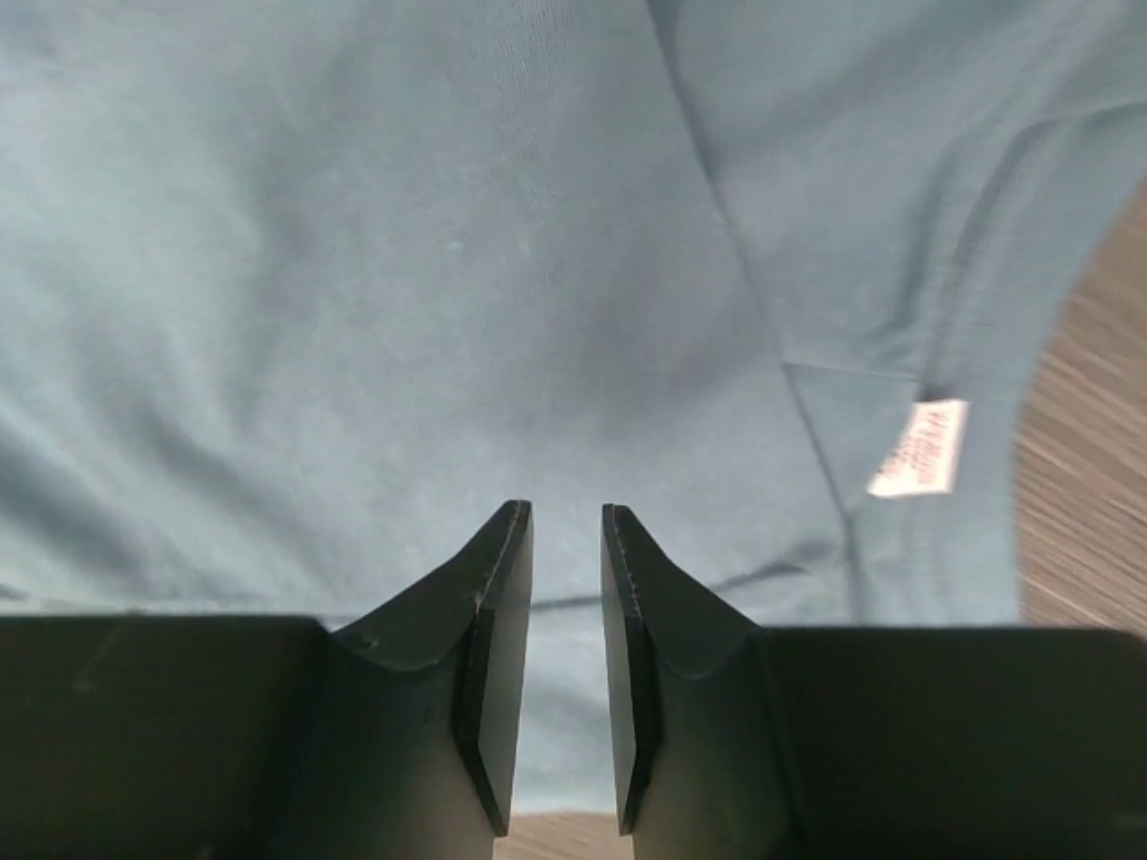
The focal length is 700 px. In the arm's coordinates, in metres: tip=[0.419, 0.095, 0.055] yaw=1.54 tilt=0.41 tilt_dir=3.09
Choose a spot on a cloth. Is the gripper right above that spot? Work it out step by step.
Cloth: pixel (364, 273)
Where the gripper would land: (564, 429)
Gap right in the picture ~ -0.046 m
Gap up in the picture ~ 0.042 m
Picture right, in the arm's axes = (cos(yaw), sin(yaw)) = (cos(1.54), sin(1.54)) = (0.031, 1.000)
Picture up, in the arm's axes = (-sin(yaw), cos(yaw)) = (-1.000, 0.031)
Move = gap right * picture right + gap up * picture up = -0.046 * (0.031, 1.000) + 0.042 * (-1.000, 0.031) = (-0.043, -0.045) m
New position = tip + move = (0.419, 0.095) + (-0.043, -0.045) = (0.376, 0.050) m
Distance to move = sqrt((-0.043)**2 + (-0.045)**2) = 0.062 m
Lined up (within 0.02 m)? 0.062 >= 0.02, so no
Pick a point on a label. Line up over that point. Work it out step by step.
Label: pixel (922, 464)
Where the gripper would land: (564, 429)
Gap right in the picture ~ 0.097 m
Gap up in the picture ~ -0.010 m
Picture right, in the arm's axes = (cos(yaw), sin(yaw)) = (cos(1.54), sin(1.54)) = (0.031, 1.000)
Picture up, in the arm's axes = (-sin(yaw), cos(yaw)) = (-1.000, 0.031)
Move = gap right * picture right + gap up * picture up = 0.097 * (0.031, 1.000) + (-0.010) * (-1.000, 0.031) = (0.013, 0.097) m
New position = tip + move = (0.419, 0.095) + (0.013, 0.097) = (0.432, 0.192) m
Distance to move = sqrt(0.013**2 + 0.097**2) = 0.098 m
Lined up before the move (within 0.02 m)? 0.098 >= 0.02, so no
